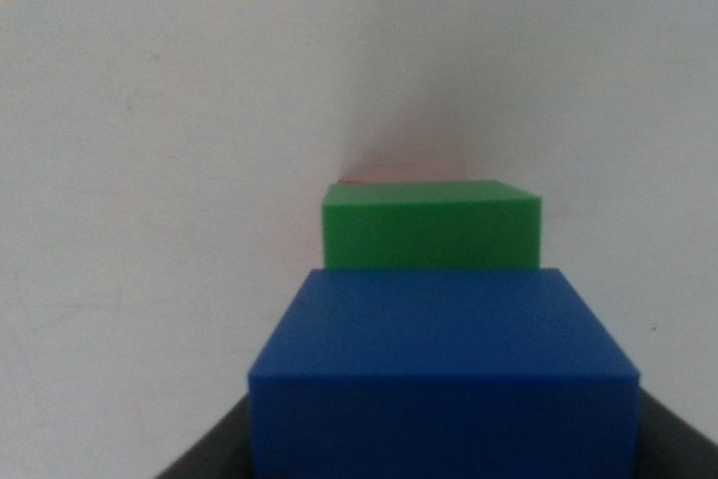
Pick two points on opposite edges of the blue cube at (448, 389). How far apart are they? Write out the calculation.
True size ≈ 6.0 cm
Endpoints: (249, 389), (639, 389)
Apparent size = 639 − 249 = 390 px
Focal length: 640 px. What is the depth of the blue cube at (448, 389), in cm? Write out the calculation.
Distance = focal length × true size / apparent size = 640 × 6.0 / 390 = 9.8 cm
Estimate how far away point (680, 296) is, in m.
0.261
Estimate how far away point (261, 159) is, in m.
0.236
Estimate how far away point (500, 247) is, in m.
0.227
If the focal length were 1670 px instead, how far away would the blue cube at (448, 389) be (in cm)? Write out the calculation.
Distance = focal length × true size / apparent size = 1670 × 6.0 / 390 = 25.7 cm
